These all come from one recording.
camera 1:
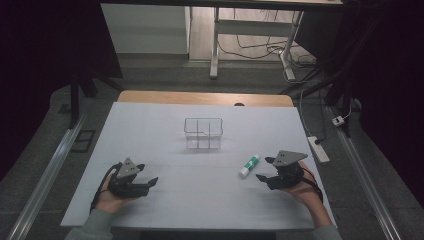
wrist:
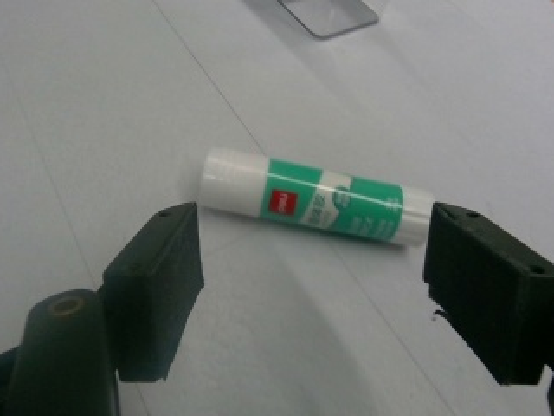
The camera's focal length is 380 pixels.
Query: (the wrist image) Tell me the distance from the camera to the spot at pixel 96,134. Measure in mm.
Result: roughly 177 millimeters
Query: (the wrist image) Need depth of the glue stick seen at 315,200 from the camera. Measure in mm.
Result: roughly 151 millimeters
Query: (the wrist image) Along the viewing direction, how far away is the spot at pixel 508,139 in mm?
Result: roughly 218 millimeters
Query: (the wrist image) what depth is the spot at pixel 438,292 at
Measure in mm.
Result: roughly 95 millimeters
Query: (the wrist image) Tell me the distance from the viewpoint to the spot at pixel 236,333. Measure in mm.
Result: roughly 142 millimeters
